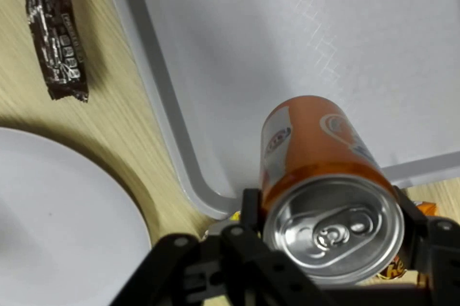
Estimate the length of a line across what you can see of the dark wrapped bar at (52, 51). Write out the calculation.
Physical size ≈ 3.4 cm
Endpoints: (37, 55), (81, 44)
Size in pixels = √((81 - 37)² + (55 - 44)²) = 45 px
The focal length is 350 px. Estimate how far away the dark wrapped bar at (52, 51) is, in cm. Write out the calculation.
Distance = focal length · physical size / size in pixels = 350 · 3.4 / 45 = 26.4 cm
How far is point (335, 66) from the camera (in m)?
0.311
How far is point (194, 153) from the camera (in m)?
0.342
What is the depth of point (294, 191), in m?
0.137
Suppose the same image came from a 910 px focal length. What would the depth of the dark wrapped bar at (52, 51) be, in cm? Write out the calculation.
Distance = focal length · physical size / size in pixels = 910 · 3.4 / 45 = 68.8 cm
